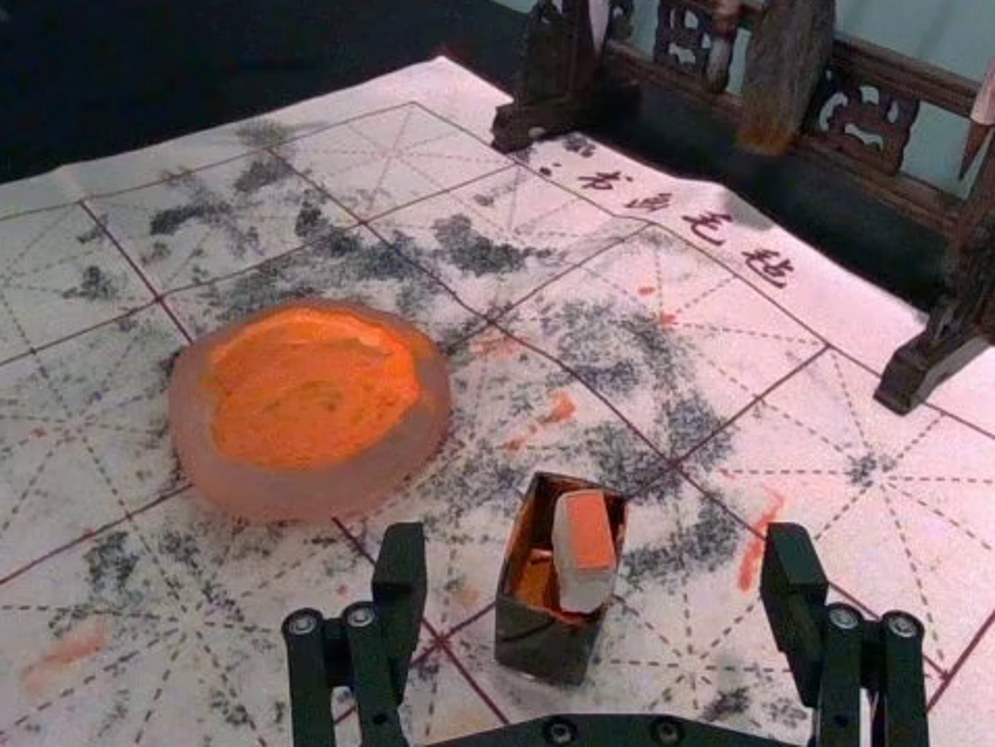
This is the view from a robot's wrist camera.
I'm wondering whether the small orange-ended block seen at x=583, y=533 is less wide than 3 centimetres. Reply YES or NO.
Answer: YES
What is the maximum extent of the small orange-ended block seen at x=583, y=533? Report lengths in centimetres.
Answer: 2.8 centimetres
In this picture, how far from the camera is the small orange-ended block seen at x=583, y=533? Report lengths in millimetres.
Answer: 184 millimetres
